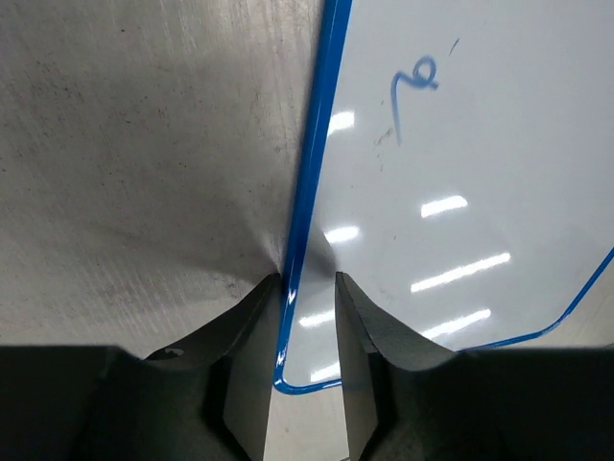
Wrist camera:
<question>Along the approach axis only, how far from the fingertips to the scribble at [416, 81]? Report lengths in centimetres.</question>
<answer>3.0 cm</answer>
<question>Distance the end effector must still advance to come level with the whiteboard at [463, 206]? Report lengths in centimetres.</question>
<answer>2.6 cm</answer>
<question>In which direction and by how much should the end effector translate sideways to align with the scribble at [416, 81]? Report lengths in centimetres.</question>
<answer>right: 3.5 cm</answer>
